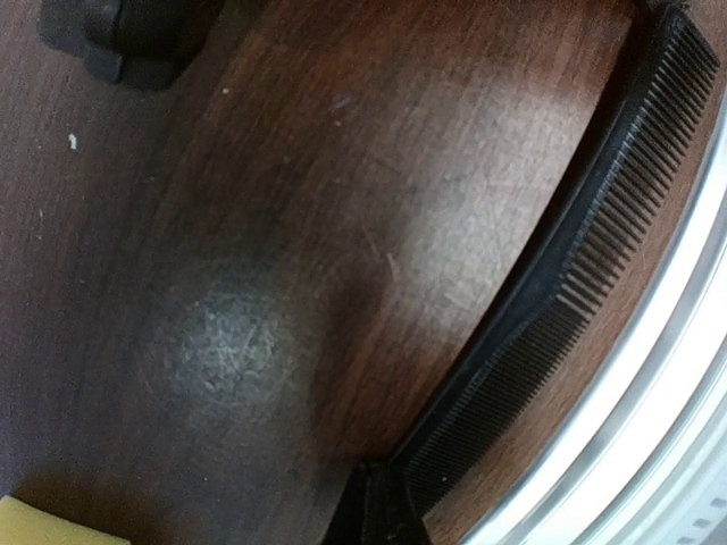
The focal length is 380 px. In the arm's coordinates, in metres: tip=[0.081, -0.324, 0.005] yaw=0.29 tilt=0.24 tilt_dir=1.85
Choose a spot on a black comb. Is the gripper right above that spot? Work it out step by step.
Black comb: at (611, 192)
Spot straight below the gripper: (377, 475)
Gap right in the image ≈ 0.055 m
Gap up in the image ≈ 0.075 m
Image right, in the arm's axes = (cos(yaw), sin(yaw)) = (cos(0.29), sin(0.29)) = (0.958, 0.286)
Image up, in the arm's axes = (-sin(yaw), cos(yaw)) = (-0.286, 0.958)
Move = gap right × image right + gap up × image up = 0.055 × (0.958, 0.286) + 0.075 × (-0.286, 0.958) = (0.031, 0.088) m
New position = tip + move = (0.081, -0.324) + (0.031, 0.088) = (0.112, -0.236) m
Distance to move = √(0.031² + 0.088²) = 0.093 m
Lined up (within 0.02 m)? 0.093 ≥ 0.02, so no
